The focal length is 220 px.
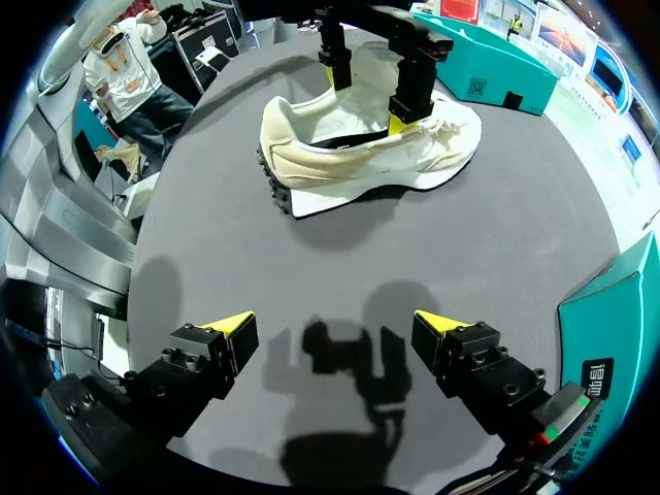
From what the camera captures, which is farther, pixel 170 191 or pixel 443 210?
pixel 170 191

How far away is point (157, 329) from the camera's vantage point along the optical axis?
201 mm

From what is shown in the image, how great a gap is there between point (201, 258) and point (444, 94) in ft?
1.68

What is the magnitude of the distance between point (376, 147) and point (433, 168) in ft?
0.28

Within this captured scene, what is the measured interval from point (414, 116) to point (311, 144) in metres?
0.13

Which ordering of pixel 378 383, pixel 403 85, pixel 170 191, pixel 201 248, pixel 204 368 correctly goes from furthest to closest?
1. pixel 170 191
2. pixel 201 248
3. pixel 378 383
4. pixel 403 85
5. pixel 204 368

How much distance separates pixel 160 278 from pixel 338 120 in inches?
12.49

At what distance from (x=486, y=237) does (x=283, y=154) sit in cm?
23.4

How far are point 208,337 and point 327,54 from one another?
240 millimetres

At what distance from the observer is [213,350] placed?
0.06 meters

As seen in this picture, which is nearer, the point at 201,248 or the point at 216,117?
the point at 201,248

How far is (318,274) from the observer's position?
0.708 ft

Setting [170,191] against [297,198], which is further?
[170,191]

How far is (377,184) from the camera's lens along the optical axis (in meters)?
0.23

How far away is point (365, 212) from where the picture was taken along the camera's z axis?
23.9 centimetres

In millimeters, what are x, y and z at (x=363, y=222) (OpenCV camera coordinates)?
(31, -16, 235)

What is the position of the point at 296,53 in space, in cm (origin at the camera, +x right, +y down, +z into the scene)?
(-12.2, -58.9, 50.8)

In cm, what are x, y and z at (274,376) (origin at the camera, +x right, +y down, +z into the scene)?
(-5.8, 13.7, 17.6)

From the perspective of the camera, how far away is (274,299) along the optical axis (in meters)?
0.21

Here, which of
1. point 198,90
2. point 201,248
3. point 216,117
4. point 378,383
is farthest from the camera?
point 198,90

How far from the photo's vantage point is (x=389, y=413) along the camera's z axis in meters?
0.15

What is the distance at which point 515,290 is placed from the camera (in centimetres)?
17.8

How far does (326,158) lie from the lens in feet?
0.58
